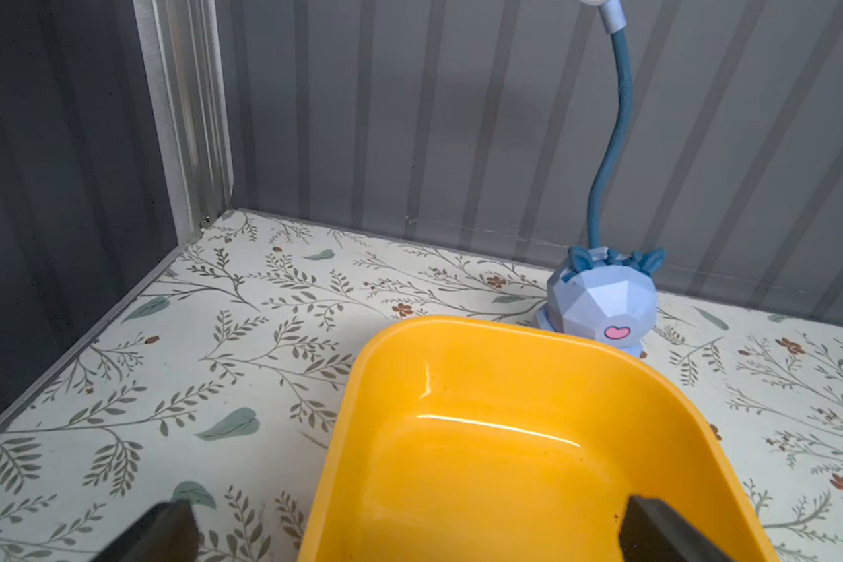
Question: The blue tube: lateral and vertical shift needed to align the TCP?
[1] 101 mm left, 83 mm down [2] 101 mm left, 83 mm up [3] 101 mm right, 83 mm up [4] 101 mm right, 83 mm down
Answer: [3]

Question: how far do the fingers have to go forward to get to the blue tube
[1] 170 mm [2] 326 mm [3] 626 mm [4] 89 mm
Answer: [1]

